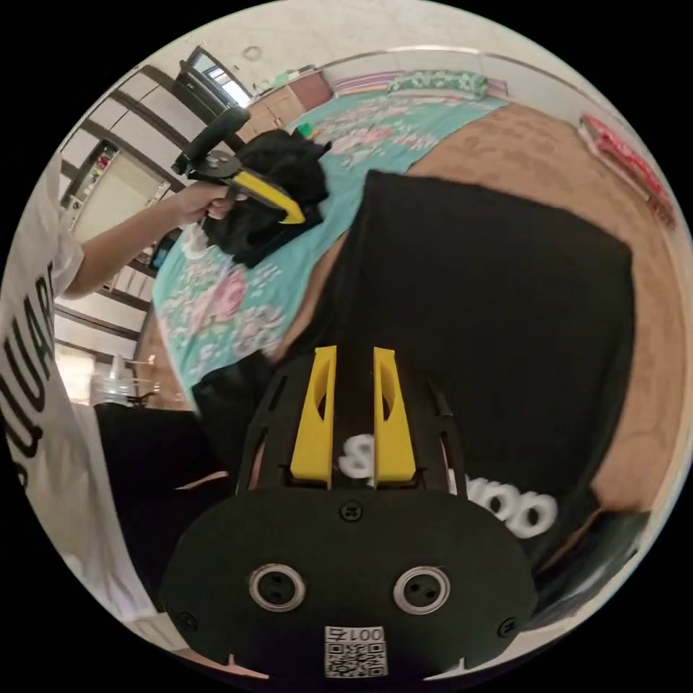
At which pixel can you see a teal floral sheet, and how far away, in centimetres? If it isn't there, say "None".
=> (x=216, y=303), 46 centimeters
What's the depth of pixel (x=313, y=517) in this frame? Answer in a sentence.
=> The distance from the camera to pixel (x=313, y=517) comes out to 4 centimeters.
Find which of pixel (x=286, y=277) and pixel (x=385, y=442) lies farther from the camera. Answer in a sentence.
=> Between pixel (x=286, y=277) and pixel (x=385, y=442), the more distant from the lens is pixel (x=286, y=277).
